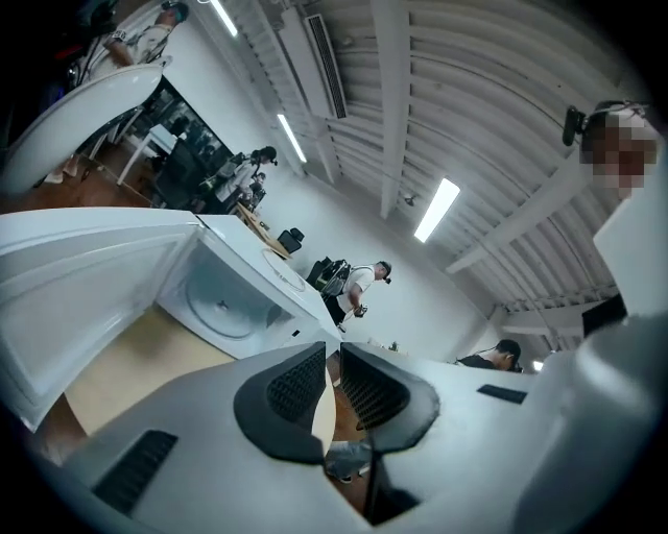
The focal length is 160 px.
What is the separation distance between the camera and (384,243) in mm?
3169

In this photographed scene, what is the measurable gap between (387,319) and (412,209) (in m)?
2.163

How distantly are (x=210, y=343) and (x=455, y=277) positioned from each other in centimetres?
355.3

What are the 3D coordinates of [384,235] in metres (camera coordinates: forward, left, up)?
(3.210, -1.031, 0.671)

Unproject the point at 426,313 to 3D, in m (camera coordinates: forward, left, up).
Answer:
(2.653, -1.695, -0.874)

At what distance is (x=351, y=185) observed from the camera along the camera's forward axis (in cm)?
369.5

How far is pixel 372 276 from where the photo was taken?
163.4 centimetres

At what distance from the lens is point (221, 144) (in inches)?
93.31

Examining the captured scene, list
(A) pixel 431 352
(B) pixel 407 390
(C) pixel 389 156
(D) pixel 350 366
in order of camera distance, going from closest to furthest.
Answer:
(B) pixel 407 390 < (D) pixel 350 366 < (C) pixel 389 156 < (A) pixel 431 352

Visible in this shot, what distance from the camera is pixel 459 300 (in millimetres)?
2542

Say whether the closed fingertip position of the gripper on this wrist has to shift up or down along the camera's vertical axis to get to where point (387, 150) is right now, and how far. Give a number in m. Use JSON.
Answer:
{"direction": "up", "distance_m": 1.611}

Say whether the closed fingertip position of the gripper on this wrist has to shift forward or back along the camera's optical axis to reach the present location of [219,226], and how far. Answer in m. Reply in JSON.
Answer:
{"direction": "forward", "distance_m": 0.190}

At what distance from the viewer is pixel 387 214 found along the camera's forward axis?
10.246ft

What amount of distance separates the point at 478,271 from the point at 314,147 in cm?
436.2

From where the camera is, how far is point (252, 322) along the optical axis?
0.485m

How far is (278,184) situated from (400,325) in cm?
475.5

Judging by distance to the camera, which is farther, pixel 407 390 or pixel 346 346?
pixel 346 346

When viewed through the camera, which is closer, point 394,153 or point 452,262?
point 394,153

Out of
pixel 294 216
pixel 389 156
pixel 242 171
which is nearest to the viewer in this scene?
pixel 242 171

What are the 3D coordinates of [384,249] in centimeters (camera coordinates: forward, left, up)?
(314.0, -100.2, 35.2)

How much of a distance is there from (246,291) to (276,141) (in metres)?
4.176

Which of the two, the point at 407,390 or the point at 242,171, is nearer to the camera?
the point at 407,390

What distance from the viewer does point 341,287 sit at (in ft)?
5.284

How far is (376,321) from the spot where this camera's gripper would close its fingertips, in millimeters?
2994

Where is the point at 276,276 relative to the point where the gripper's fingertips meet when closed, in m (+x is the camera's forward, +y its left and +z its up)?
(0.263, 0.155, 0.029)

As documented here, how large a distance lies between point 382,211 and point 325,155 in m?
1.776

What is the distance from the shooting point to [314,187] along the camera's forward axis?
12.889 ft
